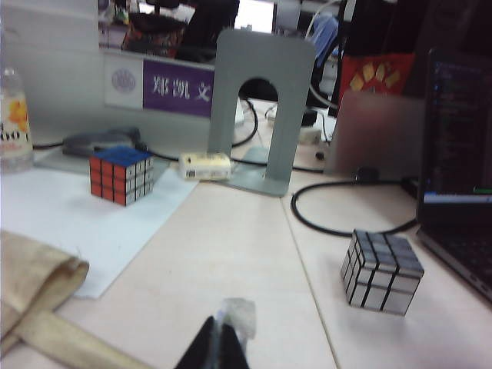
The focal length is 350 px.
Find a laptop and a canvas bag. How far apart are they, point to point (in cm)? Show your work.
Laptop: at (455, 187), depth: about 49.6 cm
Canvas bag: at (41, 276), depth: about 28.8 cm
Offset across the image: about 46.6 cm
Depth offset = 49.6 - 28.8 = 20.8 cm
Straight-line distance = sqrt(offset across the image^2 + depth offset^2) = sqrt(46.6^2 + 20.8^2) = 51.0 cm
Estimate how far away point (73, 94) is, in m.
0.566
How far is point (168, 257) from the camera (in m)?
0.377
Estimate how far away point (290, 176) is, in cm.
59.5
